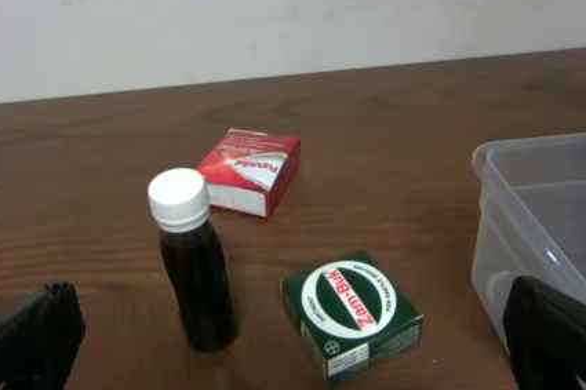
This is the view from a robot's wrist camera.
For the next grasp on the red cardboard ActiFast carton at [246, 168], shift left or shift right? left
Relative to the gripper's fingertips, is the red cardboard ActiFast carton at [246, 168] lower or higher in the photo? higher
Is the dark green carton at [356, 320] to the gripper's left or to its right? right
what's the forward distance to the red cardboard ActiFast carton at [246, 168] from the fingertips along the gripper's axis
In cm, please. about 25.4 centimeters
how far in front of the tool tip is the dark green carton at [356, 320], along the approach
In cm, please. about 11.1 centimeters
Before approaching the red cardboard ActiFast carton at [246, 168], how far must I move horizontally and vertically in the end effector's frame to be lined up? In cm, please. left 3.0 centimeters and down 11.0 centimeters
